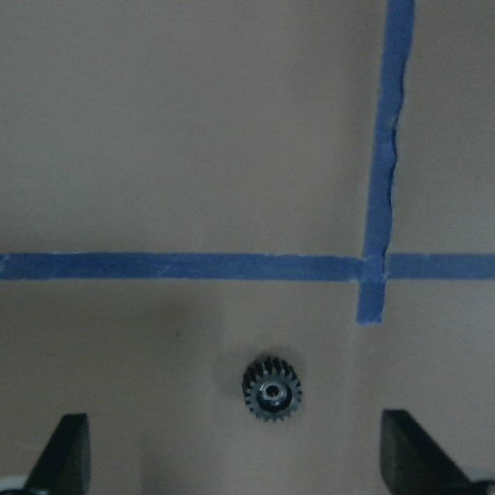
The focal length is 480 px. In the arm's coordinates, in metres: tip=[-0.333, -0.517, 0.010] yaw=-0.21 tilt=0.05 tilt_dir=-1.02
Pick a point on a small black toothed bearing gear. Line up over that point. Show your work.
Small black toothed bearing gear: pixel (270, 382)
Where the gripper would land: (224, 386)
Gap right in the image ≈ 0.017 m
Gap up in the image ≈ 0.005 m
Image right, in the arm's axes = (cos(yaw), sin(yaw)) = (cos(-0.21), sin(-0.21)) = (0.978, -0.208)
Image up, in the arm's axes = (-sin(yaw), cos(yaw)) = (0.208, 0.978)
Move = gap right · image right + gap up · image up = 0.017 · (0.978, -0.208) + 0.005 · (0.208, 0.978) = (0.018, 0.001) m
Target = tip + move = (-0.333, -0.517) + (0.018, 0.001) = (-0.315, -0.516) m
Distance to move = √(0.018² + 0.001²) = 0.018 m
Lined up before the move (within 0.02 m)? 0.018 < 0.02, so yes
